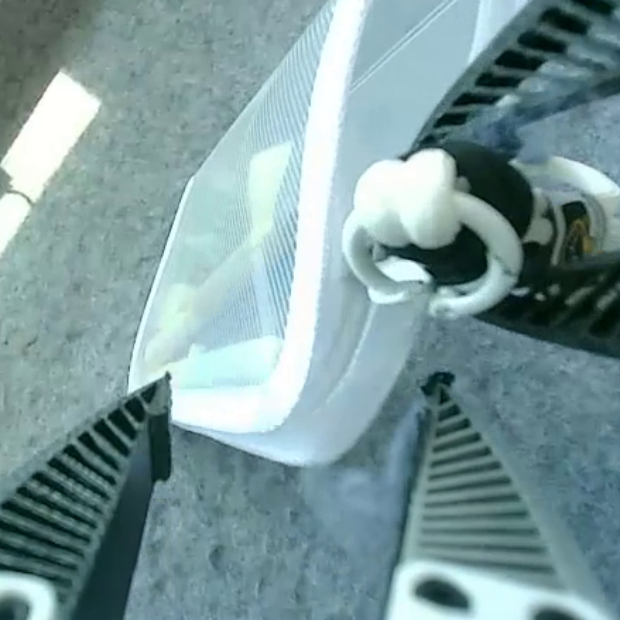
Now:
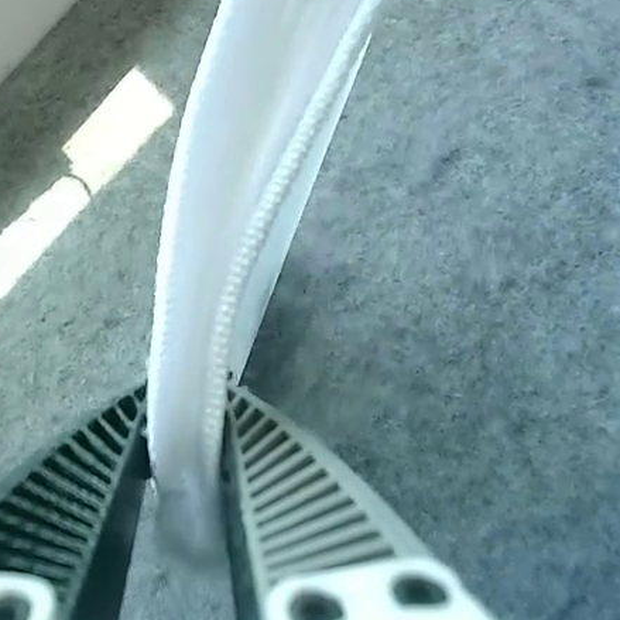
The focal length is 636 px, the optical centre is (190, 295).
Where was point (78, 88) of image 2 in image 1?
[6, 101]
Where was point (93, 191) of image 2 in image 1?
[37, 204]
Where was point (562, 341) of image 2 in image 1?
hidden
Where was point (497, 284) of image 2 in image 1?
hidden
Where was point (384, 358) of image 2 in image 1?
hidden
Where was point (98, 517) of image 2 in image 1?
on the gripper
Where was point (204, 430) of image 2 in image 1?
hidden
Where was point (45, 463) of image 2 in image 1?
on the gripper
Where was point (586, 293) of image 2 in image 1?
hidden
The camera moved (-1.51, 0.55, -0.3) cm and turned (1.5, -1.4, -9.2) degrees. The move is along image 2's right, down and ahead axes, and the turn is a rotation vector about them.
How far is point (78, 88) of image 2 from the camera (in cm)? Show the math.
Same point in image 1: (6, 101)
Lens distortion: small
Corrected for the turn = (6, 101) rotated by (-1.5, 1.4, 9.2) degrees = (56, 95)
Disparity in x = 56 - 78 = -22 px
Pixels from centre = 56 - 190 = -134 px
Depth = (focal length * move right - pixels from centre * move ahead) / disparity = (636 * (-1.51) - (-134) * (-0.3)) / (-22) = (-960.36 - 40.2) / (-22) = -1000.56 / (-22) = 45.5 cm
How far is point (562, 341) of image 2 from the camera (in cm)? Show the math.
Same point in image 1: hidden, so can't triangulate
Estimated depth: about 26.0 cm
